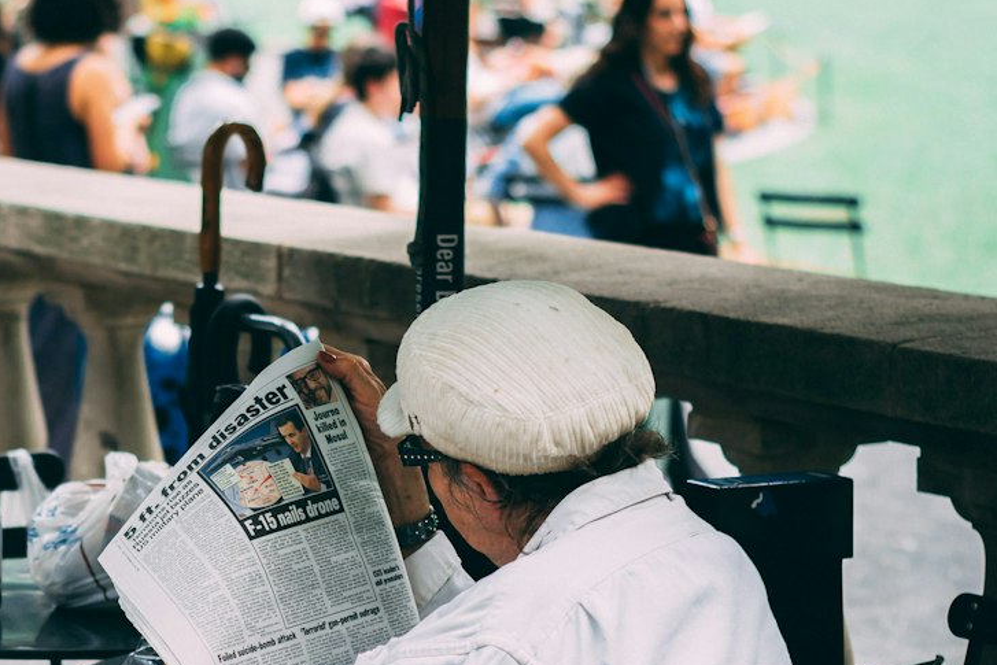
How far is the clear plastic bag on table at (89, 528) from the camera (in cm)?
703.5
